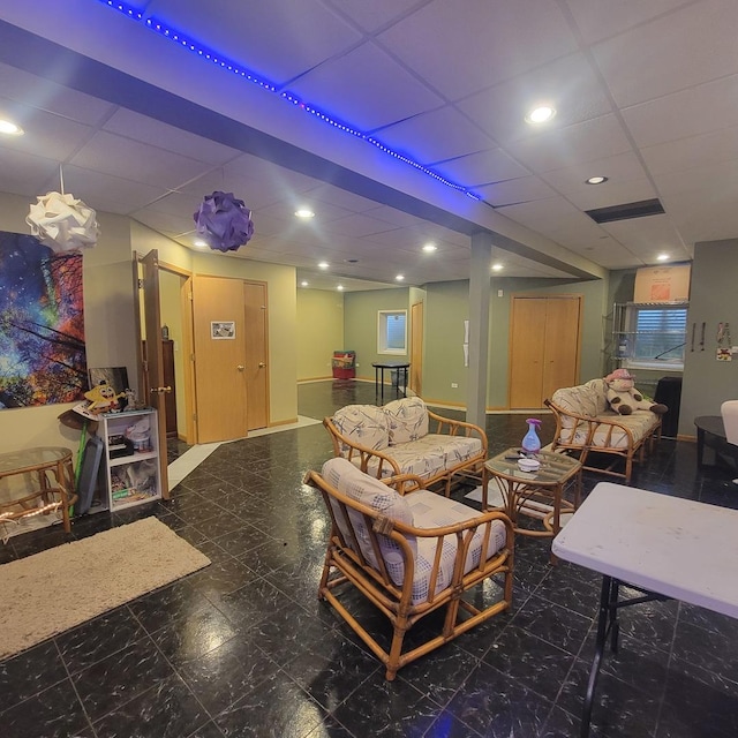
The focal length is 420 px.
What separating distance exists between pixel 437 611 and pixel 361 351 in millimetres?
9738

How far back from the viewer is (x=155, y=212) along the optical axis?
362cm

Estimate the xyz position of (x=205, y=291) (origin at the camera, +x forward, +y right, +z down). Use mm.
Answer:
(5262, -2050, -978)

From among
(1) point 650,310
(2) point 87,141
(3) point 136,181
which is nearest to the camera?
(2) point 87,141

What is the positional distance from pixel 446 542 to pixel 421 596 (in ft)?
0.91

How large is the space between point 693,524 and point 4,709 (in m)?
2.75

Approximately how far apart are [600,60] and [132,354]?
3.90 metres

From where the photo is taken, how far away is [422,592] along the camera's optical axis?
1.78m

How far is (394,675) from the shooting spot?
1770 millimetres

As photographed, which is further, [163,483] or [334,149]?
[163,483]

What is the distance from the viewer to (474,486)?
156 inches

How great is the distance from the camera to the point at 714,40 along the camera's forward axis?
1613 mm

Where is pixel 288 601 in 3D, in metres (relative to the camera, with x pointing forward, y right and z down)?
(2.29, -0.44, 1.27)

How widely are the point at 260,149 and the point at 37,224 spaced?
1.25 metres

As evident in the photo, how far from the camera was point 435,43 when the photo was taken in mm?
1633

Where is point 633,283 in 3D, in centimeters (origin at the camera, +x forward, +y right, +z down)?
(710, 449, -146)

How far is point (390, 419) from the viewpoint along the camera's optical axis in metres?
3.80

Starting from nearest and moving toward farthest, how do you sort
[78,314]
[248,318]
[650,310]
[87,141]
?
1. [87,141]
2. [78,314]
3. [248,318]
4. [650,310]

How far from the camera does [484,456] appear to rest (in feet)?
12.6

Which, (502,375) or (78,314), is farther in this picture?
(502,375)

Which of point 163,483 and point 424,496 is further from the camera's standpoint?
point 163,483

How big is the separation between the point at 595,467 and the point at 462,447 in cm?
195

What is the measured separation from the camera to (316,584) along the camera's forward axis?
2.45 m
